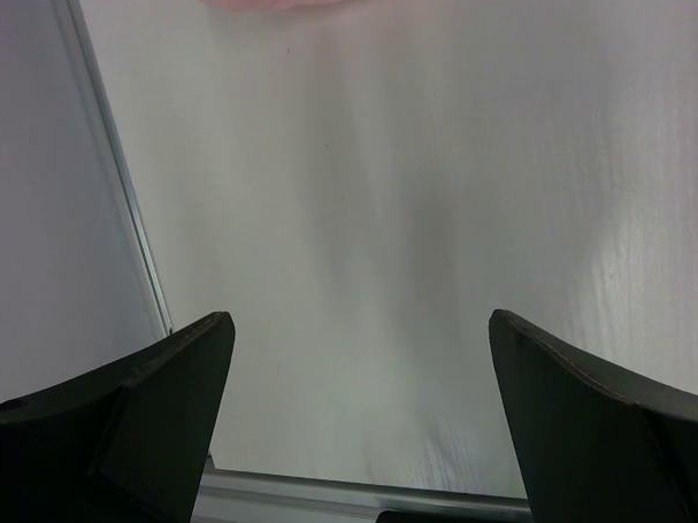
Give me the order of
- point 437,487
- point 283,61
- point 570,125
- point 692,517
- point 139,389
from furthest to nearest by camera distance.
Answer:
1. point 437,487
2. point 283,61
3. point 570,125
4. point 139,389
5. point 692,517

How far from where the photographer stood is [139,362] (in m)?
0.099

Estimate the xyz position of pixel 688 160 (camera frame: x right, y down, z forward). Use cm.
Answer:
(13.7, -4.1, 17.7)

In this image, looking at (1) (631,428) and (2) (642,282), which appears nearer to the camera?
(1) (631,428)

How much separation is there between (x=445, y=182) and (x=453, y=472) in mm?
165

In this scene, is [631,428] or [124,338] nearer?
[631,428]

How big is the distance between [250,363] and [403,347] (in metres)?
0.108

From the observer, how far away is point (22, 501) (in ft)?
0.203

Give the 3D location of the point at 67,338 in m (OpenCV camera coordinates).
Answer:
(-0.204, 0.056, 0.324)

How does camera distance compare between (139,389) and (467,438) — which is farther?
(467,438)

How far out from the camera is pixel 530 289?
0.699 ft

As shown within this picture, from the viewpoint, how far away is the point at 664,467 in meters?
0.062

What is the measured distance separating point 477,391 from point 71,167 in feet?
1.069

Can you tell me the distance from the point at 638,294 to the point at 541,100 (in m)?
0.096

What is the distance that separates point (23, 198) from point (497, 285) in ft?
1.030

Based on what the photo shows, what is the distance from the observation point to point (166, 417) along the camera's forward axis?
0.100 meters

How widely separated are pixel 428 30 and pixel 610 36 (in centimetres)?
7.5

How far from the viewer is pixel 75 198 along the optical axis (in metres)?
0.338

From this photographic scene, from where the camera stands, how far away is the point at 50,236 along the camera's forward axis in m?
0.321

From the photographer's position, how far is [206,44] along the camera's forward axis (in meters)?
0.249

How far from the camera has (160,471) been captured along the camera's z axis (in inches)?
3.85

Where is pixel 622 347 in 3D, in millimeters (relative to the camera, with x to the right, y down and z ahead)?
(127, 40, 203)

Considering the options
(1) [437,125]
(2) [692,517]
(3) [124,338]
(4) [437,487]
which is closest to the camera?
(2) [692,517]
